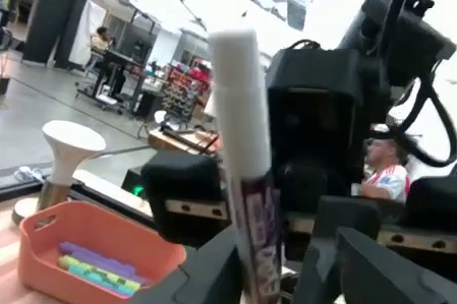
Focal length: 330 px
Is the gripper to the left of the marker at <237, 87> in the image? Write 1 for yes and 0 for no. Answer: 0
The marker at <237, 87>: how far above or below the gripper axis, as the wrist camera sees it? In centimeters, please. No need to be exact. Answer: 5 up
